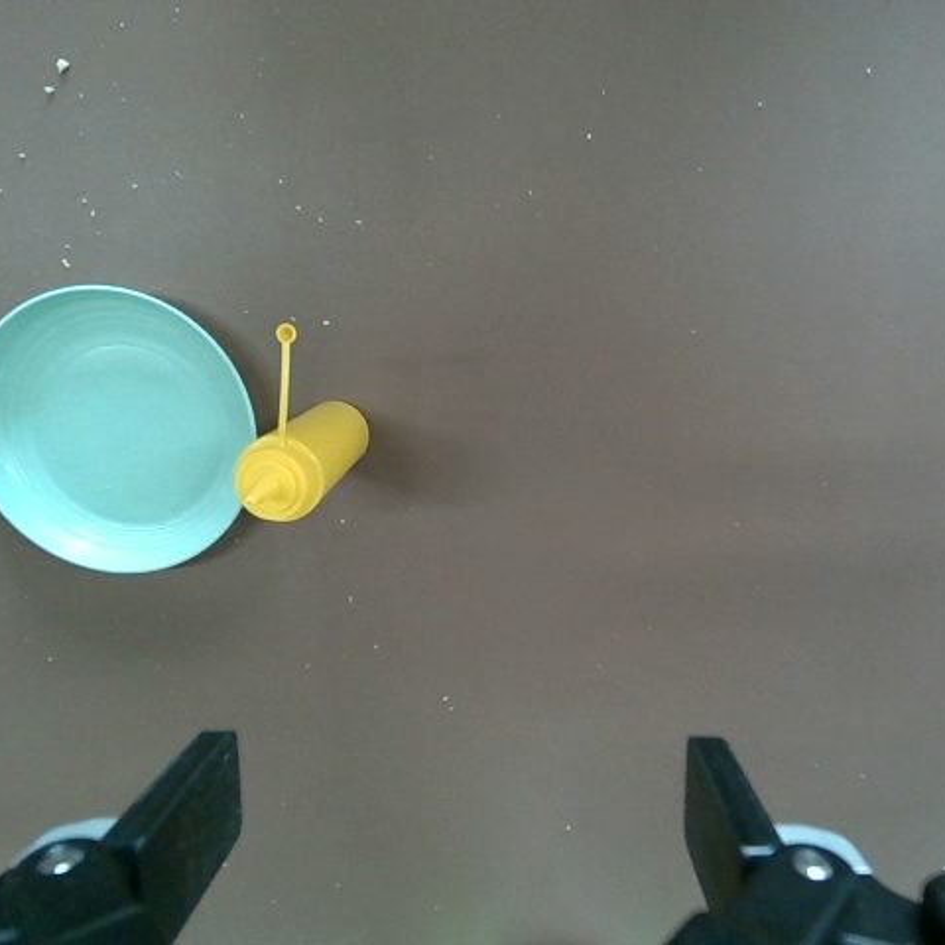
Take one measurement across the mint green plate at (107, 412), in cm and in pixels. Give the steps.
Physical size ≈ 19.6 cm
Edge pixels: (78, 563), (135, 291)
Size in pixels = √((135 - 78)² + (563 - 291)²) = 278 px
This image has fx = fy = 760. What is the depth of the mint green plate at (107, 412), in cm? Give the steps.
Distance = focal length × physical size / size in pixels = 760 × 19.6 / 278 = 53.6 cm
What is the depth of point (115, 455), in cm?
54.0
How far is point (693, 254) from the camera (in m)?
0.52
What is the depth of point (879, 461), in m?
0.55
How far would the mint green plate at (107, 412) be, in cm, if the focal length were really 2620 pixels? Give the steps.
Distance = focal length × physical size / size in pixels = 2620 × 19.6 / 278 = 184.7 cm
